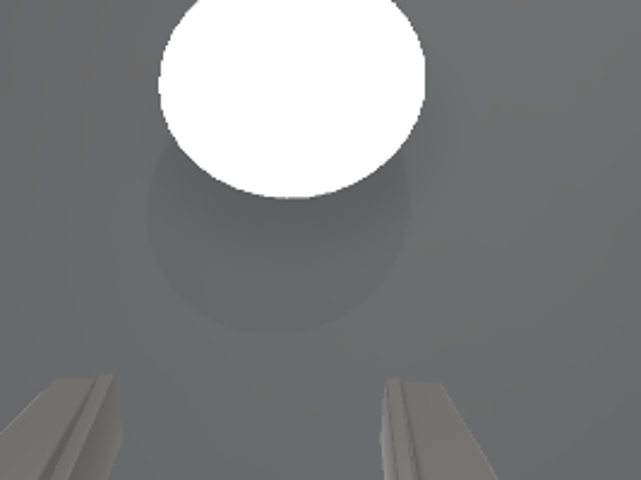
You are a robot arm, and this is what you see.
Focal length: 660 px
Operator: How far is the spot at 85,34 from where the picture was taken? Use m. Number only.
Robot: 0.386
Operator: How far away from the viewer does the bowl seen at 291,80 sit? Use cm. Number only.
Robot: 36.8
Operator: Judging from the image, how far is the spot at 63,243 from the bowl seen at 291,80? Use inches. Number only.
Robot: 5.9
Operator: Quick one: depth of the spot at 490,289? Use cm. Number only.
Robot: 33.5
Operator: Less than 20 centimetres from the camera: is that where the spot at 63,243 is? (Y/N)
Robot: N
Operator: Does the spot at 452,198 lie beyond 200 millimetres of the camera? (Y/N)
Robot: Y
